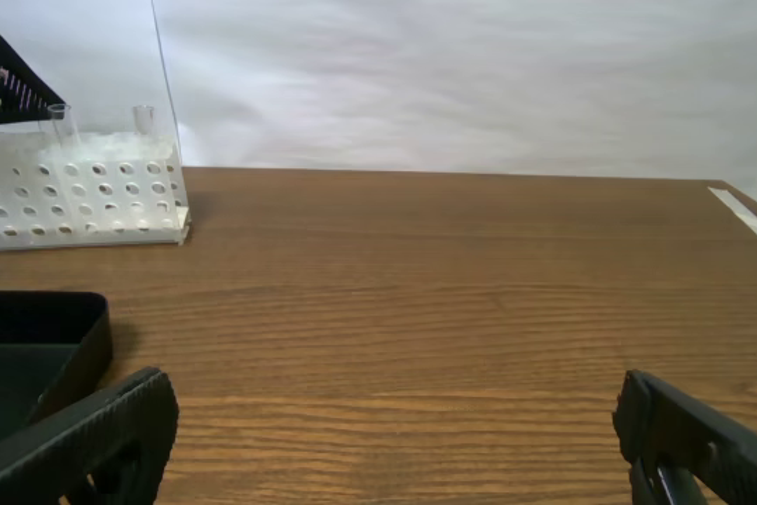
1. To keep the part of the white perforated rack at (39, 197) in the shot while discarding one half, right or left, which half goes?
right
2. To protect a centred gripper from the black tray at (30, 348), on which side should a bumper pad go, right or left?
left
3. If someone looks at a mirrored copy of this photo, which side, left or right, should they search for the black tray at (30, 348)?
right
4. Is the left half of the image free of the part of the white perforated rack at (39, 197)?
no
